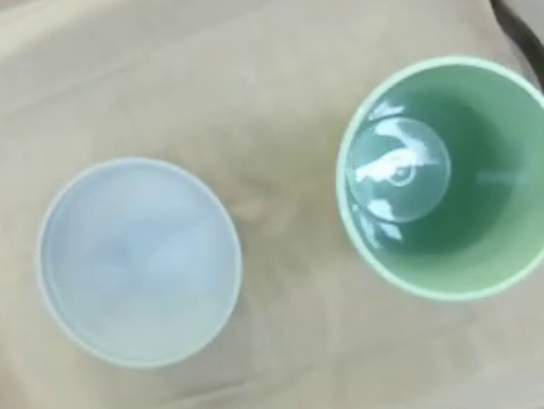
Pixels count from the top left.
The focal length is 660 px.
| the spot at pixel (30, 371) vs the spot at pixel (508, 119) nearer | the spot at pixel (508, 119) |
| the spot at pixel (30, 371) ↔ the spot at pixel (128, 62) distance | 20.3 centimetres |
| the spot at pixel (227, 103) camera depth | 38.1 centimetres |
